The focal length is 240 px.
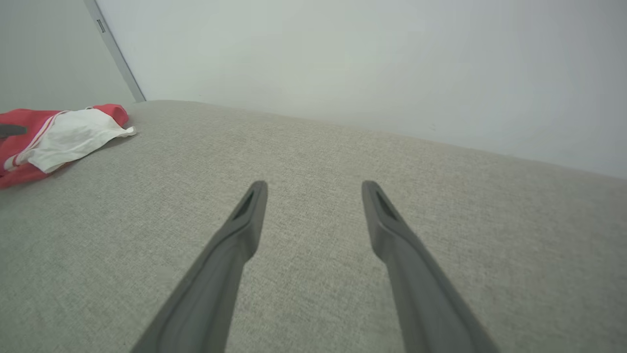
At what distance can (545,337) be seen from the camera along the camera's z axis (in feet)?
0.39

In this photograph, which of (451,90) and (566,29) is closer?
(566,29)

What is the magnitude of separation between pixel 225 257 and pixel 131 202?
225 millimetres

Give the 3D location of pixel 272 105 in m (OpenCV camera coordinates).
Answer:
(-0.098, -0.170, 0.589)

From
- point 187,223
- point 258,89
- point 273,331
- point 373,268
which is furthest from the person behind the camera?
point 258,89

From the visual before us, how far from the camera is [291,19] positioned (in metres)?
0.44

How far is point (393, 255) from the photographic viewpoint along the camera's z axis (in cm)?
7.5

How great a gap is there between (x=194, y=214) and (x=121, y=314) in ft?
0.29

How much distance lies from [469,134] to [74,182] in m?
0.58

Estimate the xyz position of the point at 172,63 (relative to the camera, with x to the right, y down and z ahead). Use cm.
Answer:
(-40.4, -32.3, 67.9)

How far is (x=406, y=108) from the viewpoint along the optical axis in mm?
437

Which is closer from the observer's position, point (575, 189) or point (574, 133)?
point (575, 189)

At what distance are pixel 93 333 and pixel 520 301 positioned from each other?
0.27 metres

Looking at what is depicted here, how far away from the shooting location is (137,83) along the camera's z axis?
0.83 meters

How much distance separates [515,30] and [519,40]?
0.59 inches

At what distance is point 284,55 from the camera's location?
493 mm

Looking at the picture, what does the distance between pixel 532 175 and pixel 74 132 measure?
55.4cm

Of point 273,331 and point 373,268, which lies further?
point 373,268

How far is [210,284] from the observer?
0.06m

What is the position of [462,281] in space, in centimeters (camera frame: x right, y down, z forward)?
(9.5, 6.8, 14.8)

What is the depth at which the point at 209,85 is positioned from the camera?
2.153 feet

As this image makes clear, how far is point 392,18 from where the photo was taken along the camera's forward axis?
0.37 metres

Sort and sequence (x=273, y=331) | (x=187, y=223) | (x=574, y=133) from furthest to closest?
(x=574, y=133) → (x=187, y=223) → (x=273, y=331)
